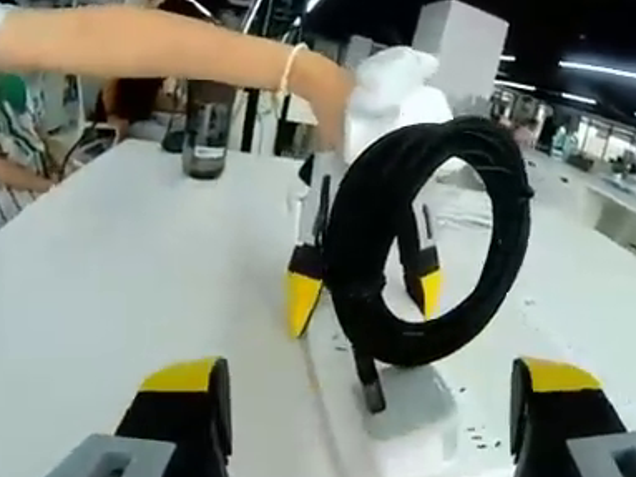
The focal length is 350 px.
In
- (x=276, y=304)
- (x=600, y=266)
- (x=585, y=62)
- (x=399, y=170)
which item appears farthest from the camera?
(x=585, y=62)

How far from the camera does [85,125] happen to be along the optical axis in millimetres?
1420

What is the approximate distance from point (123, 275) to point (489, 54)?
477.9 cm

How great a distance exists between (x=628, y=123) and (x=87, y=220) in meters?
5.300

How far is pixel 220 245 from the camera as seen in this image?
1.185ft

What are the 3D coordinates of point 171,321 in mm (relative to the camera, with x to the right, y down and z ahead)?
(-111, 63, 244)

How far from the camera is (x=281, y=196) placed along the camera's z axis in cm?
52.8

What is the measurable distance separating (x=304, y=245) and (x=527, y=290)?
0.317 metres

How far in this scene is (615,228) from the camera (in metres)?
1.975

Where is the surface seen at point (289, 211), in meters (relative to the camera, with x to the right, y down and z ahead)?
(-0.039, -0.036, 0.483)

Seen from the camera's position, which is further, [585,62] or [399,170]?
[585,62]

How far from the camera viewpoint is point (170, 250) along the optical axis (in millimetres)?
328

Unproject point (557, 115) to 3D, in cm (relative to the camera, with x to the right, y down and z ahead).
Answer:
(323.4, -166.5, 376.5)

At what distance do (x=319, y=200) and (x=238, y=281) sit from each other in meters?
0.118

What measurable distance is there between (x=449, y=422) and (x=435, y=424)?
10mm

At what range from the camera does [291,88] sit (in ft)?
0.865

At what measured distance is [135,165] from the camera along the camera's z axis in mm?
503

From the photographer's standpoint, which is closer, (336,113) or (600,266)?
(336,113)

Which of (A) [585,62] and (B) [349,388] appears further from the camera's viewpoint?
(A) [585,62]

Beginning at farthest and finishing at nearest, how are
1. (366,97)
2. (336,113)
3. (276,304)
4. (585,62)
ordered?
(585,62), (276,304), (336,113), (366,97)

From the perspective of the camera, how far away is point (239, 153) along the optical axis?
694 millimetres

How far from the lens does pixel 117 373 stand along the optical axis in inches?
7.34
